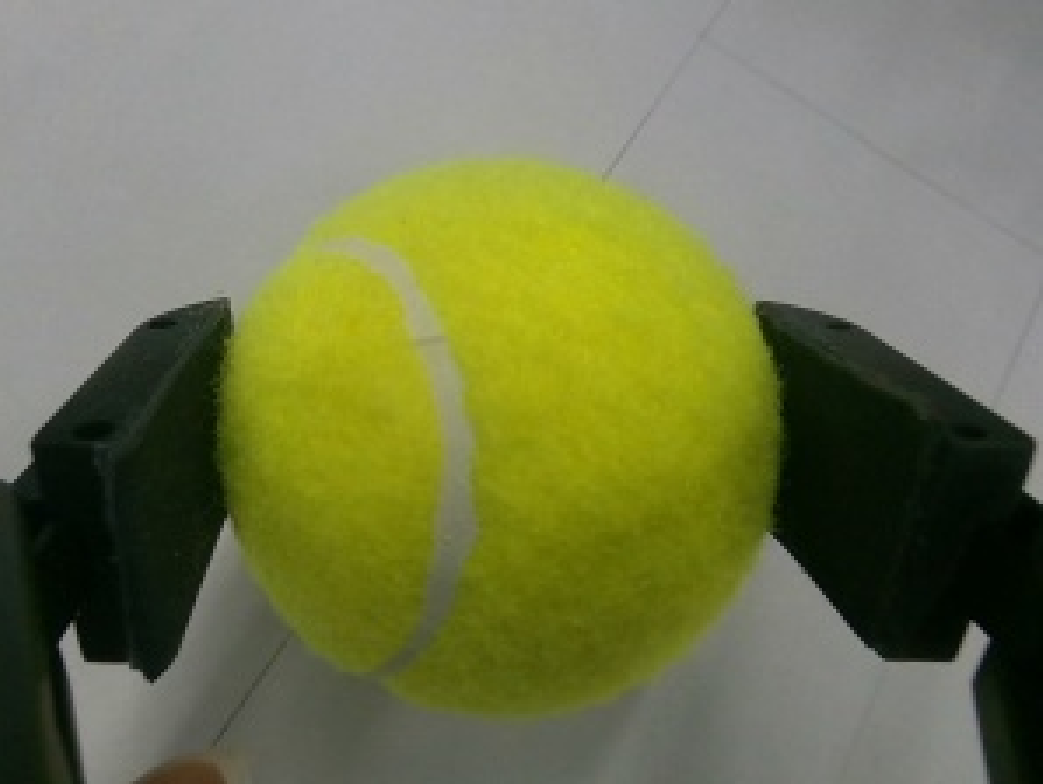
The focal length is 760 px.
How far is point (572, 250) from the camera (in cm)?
8.3
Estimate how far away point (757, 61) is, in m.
0.172
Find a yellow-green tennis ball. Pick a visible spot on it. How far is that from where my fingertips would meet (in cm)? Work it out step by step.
Where the fingertips would meet: pixel (474, 387), depth ≈ 10.8 cm
Yellow-green tennis ball: pixel (498, 411), depth ≈ 7.7 cm
Ahead = object depth - fingertip depth = 7.7 - 10.8 = -3.1 cm
Right of the fingertips ≈ 0.1 cm
Down from the fingertips ≈ 0.4 cm
Total distance = √(ahead² + right² + down²) = √((-3.1)² + 0.1² + 0.4²) = 3.1 cm
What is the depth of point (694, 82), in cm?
16.7
